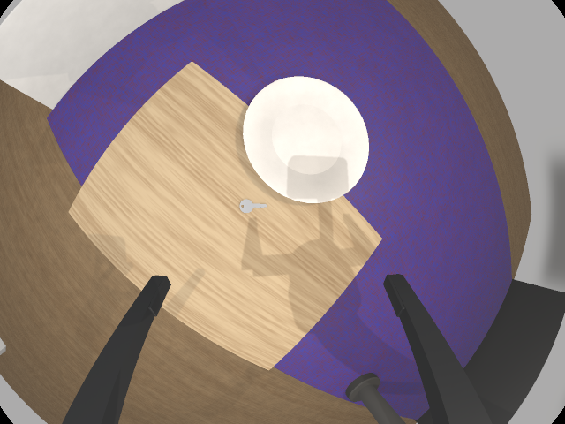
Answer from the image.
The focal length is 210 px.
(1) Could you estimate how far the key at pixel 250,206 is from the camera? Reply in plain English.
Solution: About 29.8 centimetres from the camera.
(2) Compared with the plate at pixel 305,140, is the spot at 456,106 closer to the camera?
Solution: No
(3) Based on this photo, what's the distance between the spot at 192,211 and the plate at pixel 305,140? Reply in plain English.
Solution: About 19.7 centimetres, straight-line.
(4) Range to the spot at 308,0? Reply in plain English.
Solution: 30.7 centimetres.
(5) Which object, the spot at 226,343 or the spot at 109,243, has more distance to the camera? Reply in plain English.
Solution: The spot at 226,343.
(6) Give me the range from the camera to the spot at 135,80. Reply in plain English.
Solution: Approximately 24.6 centimetres.
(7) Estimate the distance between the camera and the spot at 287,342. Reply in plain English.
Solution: 32.6 centimetres from the camera.
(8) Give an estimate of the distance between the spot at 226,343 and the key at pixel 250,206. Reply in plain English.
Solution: Approximately 23.1 centimetres.
